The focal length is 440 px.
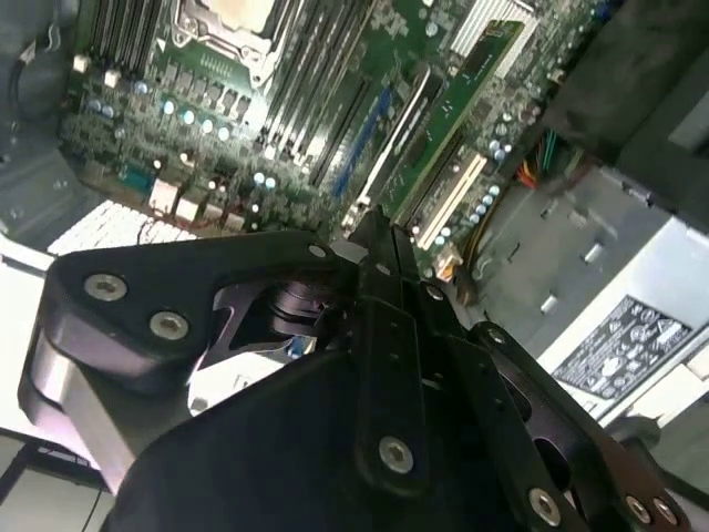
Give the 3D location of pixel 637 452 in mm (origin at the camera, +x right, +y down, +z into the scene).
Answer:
(331, 221, 505)

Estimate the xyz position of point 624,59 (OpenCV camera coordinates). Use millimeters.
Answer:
(153, -115, 244)

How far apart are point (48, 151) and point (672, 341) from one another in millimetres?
393

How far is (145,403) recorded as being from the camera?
69 millimetres

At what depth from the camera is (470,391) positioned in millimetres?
85

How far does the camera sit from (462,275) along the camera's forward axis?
33.3cm

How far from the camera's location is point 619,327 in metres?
0.24

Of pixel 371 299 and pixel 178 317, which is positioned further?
pixel 371 299

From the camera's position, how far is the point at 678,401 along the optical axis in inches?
19.52

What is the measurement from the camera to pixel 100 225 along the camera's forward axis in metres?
0.29

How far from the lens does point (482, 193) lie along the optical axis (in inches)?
13.78

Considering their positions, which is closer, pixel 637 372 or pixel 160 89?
pixel 637 372

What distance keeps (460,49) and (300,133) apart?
0.12 metres

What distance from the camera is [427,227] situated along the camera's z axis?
13.97 inches

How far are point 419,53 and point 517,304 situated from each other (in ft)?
0.60

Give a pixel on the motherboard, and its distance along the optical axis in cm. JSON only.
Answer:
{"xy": [223, 123], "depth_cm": 32.2}

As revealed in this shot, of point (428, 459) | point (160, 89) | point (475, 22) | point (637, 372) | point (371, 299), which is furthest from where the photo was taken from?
point (160, 89)

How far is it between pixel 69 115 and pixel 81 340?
0.32 meters
